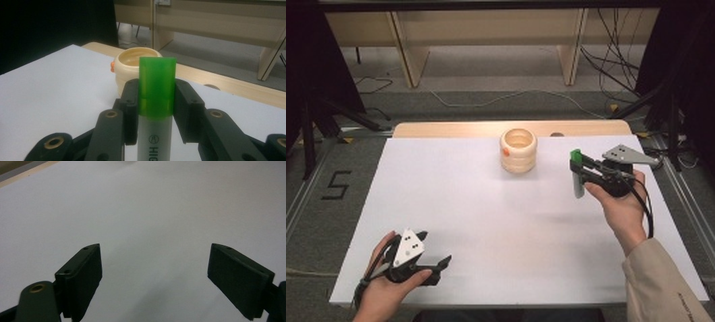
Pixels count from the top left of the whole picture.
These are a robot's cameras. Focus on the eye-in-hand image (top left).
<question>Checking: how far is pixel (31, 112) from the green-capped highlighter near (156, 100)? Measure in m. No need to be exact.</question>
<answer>~0.35 m</answer>
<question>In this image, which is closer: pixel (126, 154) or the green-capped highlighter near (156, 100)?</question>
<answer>the green-capped highlighter near (156, 100)</answer>
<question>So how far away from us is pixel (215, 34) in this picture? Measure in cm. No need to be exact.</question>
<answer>~148 cm</answer>
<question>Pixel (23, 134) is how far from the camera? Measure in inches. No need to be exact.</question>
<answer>~11 in</answer>
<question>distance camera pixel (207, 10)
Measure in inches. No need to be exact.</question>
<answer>~55 in</answer>
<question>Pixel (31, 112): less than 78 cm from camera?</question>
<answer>yes</answer>
